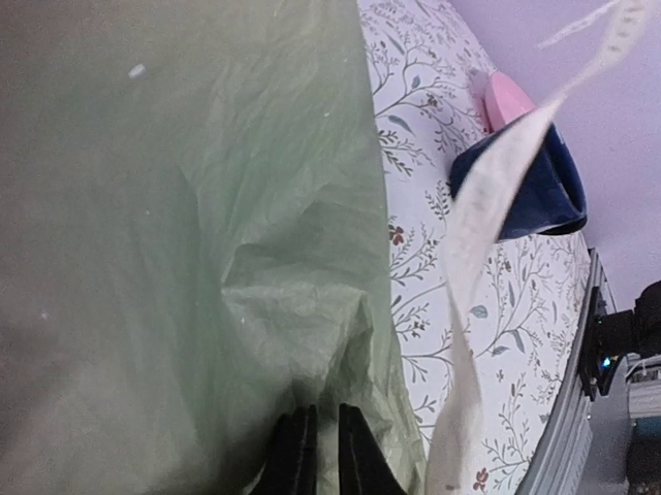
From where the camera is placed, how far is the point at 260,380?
0.078 meters

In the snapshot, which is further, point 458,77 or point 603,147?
point 603,147

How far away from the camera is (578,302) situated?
1.283 feet

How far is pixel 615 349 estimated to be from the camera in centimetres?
35.1

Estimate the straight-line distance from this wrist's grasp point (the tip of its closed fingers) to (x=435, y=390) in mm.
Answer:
122

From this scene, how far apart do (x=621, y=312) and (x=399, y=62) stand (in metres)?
0.442

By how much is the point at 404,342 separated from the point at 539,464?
0.735ft

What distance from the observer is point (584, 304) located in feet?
1.325

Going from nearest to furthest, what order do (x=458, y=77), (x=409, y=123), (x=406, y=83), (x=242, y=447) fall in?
(x=242, y=447), (x=409, y=123), (x=406, y=83), (x=458, y=77)

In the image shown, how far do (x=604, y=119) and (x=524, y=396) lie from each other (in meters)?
0.477

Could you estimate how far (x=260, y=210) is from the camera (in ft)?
0.303

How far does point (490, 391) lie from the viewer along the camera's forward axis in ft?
0.725

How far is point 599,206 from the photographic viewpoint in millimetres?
498

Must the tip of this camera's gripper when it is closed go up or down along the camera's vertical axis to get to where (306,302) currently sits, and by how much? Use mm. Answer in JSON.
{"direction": "up", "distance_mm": 37}

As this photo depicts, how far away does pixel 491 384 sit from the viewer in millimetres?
224

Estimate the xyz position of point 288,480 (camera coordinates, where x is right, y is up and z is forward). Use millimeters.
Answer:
(-8, -47, 59)

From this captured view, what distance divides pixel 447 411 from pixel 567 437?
0.235 m

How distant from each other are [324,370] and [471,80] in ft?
1.370

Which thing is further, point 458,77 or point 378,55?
point 458,77

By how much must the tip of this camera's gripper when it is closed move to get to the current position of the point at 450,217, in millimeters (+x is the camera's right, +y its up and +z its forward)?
(91, 71, 156)

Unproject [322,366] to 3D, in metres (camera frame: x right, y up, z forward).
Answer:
(-0.001, -0.033, 0.089)

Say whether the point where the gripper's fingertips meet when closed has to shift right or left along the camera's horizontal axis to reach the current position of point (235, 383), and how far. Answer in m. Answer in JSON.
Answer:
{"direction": "left", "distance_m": 0.021}

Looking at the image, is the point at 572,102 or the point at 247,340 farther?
the point at 572,102

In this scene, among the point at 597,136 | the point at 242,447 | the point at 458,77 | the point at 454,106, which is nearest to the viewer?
the point at 242,447

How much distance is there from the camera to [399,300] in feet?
0.638

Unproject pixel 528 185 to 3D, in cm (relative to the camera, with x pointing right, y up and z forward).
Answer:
(13.5, 3.9, 20.9)

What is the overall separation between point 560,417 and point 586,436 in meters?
0.109
